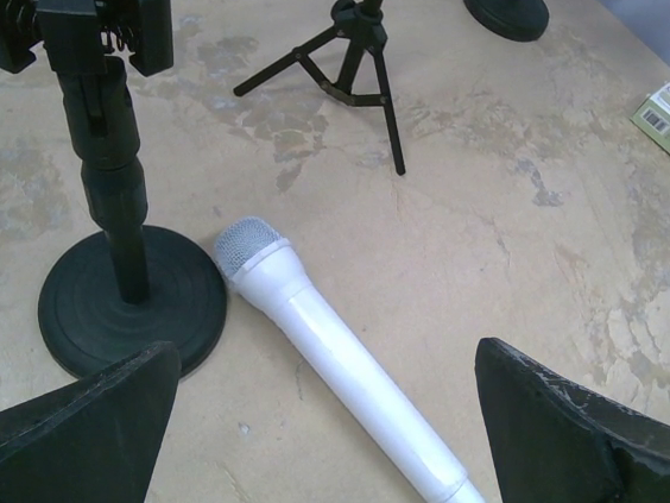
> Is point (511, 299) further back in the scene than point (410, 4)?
nope
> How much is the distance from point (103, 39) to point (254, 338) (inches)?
8.7 inches
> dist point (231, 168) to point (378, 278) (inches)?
5.6 inches
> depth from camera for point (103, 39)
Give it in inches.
6.0 inches
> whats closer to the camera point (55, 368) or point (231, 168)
point (55, 368)
